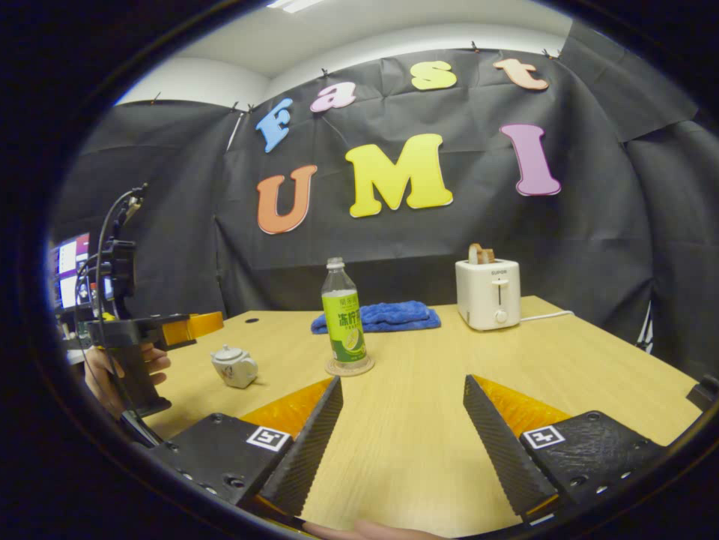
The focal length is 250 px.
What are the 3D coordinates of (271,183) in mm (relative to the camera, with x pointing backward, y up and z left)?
(-1053, 472, 448)

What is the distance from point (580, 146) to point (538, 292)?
23.81 inches

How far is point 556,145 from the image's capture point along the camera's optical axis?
469 mm

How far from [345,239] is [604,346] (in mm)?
825

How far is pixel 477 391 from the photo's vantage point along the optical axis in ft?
0.336

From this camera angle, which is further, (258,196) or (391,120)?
(258,196)

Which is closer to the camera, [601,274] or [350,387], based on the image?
[350,387]

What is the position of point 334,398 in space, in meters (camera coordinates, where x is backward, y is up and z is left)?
(-0.122, -0.084, 0.018)

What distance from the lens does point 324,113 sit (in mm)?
930

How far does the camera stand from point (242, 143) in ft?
3.935

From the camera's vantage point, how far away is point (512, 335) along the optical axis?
0.392 metres

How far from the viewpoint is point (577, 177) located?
1.477 feet

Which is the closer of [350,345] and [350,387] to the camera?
[350,387]

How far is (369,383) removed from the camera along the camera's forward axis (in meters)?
0.341

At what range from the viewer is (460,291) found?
1.902 ft

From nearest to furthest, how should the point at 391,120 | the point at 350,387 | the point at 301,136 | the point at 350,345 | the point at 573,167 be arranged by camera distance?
the point at 350,387
the point at 350,345
the point at 573,167
the point at 391,120
the point at 301,136

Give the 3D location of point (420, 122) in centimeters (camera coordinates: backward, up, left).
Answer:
(-72.5, 63.5, -19.6)

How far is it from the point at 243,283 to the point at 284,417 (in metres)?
1.194

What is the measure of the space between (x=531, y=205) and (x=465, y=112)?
0.480 m

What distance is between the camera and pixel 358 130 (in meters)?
0.841

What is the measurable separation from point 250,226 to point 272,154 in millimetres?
443

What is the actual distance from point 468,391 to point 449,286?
0.624 metres

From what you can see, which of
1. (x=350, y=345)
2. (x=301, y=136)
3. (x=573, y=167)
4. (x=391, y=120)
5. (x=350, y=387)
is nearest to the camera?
(x=350, y=387)
